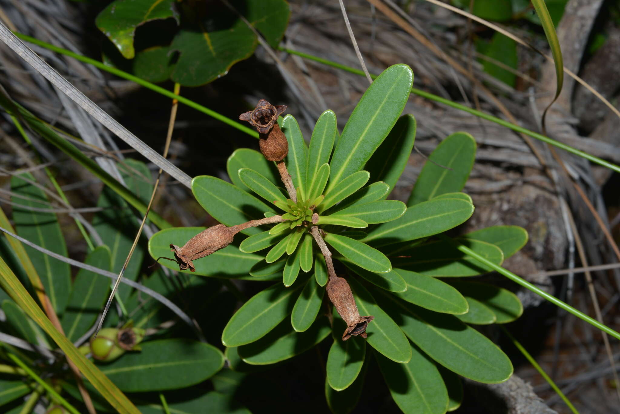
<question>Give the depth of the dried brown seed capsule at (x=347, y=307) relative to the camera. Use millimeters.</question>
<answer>94 mm</answer>
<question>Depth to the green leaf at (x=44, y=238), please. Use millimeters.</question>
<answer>149 mm</answer>
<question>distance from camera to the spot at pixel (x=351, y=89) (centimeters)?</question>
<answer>19.7 cm</answer>
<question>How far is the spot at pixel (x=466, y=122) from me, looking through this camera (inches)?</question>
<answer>7.3 in</answer>
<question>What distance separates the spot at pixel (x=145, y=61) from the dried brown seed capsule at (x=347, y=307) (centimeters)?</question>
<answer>8.7 cm</answer>
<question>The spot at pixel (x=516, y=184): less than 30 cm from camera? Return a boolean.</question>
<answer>true</answer>
